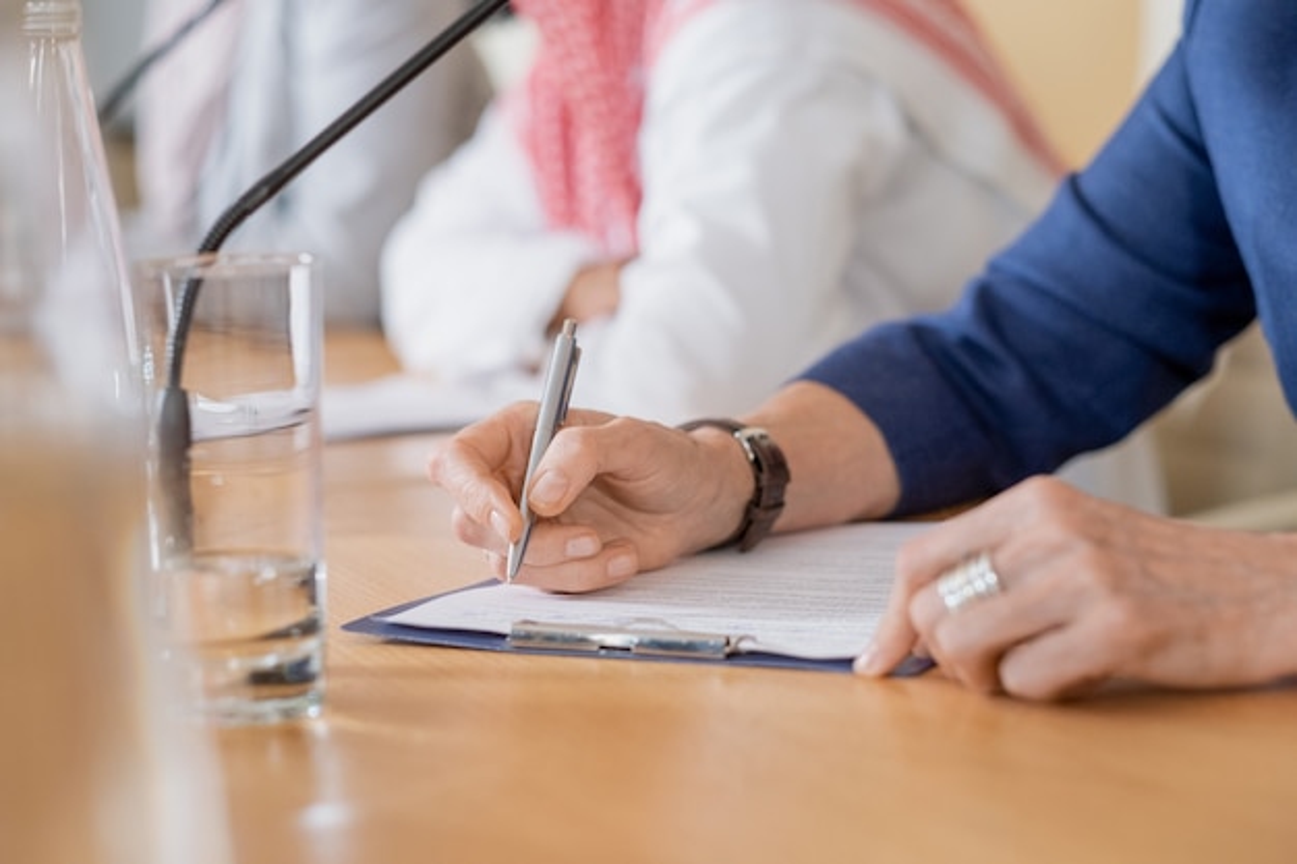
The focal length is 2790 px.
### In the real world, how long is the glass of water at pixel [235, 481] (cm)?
That's around 17.0 centimeters.

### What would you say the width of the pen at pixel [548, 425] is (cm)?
Something like 0.9 centimeters.

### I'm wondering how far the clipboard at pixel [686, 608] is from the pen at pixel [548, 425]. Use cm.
Looks like 10.1 centimeters.

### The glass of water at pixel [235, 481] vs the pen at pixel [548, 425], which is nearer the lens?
Closer: the glass of water

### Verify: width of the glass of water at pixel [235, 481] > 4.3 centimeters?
yes

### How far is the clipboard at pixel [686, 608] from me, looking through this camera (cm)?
116.0 centimeters from the camera.

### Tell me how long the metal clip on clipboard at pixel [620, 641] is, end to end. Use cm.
Estimated 8.9 centimeters.

